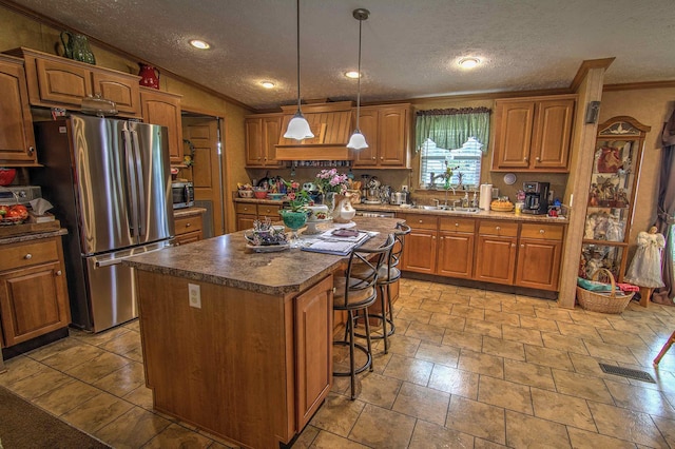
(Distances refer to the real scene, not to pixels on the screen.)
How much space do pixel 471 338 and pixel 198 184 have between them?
4.35m

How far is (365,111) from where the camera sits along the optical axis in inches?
182

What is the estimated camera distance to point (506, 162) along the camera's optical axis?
403 cm

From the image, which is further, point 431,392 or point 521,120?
point 521,120

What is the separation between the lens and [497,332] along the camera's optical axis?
9.78 ft

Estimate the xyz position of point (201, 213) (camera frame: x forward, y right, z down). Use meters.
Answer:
(4.09, -1.66, -0.14)

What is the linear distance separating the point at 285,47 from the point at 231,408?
2970mm

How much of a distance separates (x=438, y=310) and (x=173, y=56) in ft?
12.5

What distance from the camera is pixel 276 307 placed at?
1467 mm

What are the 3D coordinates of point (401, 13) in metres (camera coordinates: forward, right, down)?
(2.41, 0.46, -1.53)

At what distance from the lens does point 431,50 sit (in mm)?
3014

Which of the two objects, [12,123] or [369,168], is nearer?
[12,123]

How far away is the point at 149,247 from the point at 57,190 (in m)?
0.84

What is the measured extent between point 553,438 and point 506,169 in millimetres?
3043

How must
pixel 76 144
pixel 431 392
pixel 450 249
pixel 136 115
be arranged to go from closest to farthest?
pixel 431 392 < pixel 76 144 < pixel 136 115 < pixel 450 249

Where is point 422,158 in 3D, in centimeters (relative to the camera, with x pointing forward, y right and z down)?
(475, 121, -94)

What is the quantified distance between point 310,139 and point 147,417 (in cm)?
379

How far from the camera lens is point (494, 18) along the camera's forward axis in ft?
7.93

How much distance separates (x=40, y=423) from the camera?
3.10 ft

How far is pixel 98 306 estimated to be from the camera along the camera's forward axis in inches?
111

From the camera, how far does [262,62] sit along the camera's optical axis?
3533 mm

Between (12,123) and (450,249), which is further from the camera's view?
(450,249)

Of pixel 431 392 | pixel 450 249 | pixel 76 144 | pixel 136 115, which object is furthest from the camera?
pixel 450 249
